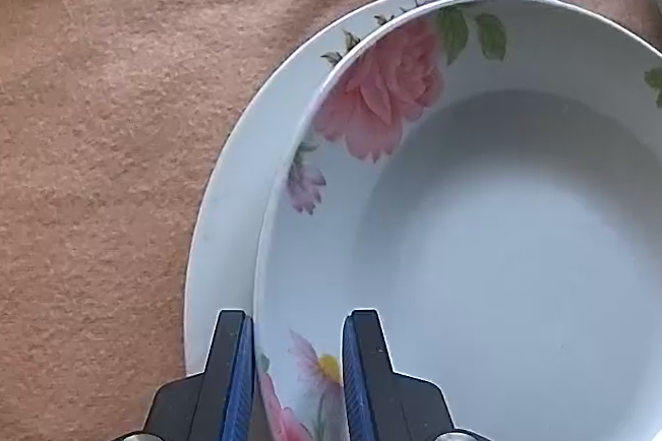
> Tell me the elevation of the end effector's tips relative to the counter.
3.0 cm
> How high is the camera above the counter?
16.1 cm
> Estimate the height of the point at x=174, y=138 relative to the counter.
0.0 cm
